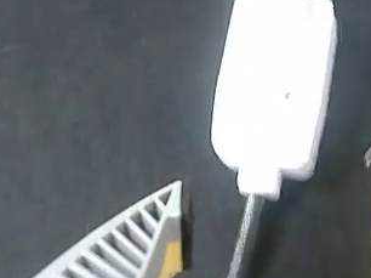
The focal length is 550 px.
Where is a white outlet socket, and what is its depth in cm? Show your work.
Location: (273, 85)
Edge pixels: (225, 54), (330, 69)
Size in the image = √((330 − 225)² + (69 − 54)²) = 106 px
Physical size ≈ 3.1 cm
Distance = focal length × physical size / size in the image = 550 × 3.1 / 106 = 16.1 cm
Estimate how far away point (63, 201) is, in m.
0.18
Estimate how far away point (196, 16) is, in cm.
19.8
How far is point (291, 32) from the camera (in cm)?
15.9
